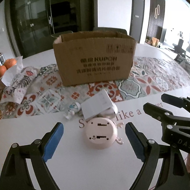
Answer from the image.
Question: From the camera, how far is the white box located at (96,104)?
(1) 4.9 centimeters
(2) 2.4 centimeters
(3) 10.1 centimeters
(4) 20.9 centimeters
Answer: (4)

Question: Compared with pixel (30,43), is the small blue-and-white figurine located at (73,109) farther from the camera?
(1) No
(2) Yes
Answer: (1)

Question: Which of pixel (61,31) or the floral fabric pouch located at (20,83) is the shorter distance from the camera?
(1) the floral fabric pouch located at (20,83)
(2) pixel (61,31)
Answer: (1)

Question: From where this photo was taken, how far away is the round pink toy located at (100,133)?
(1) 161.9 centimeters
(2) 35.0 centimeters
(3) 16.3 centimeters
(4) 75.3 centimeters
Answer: (3)

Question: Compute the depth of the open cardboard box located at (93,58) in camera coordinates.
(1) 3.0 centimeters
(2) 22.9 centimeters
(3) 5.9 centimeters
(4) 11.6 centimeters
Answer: (2)

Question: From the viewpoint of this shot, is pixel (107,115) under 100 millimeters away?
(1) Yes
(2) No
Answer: (2)

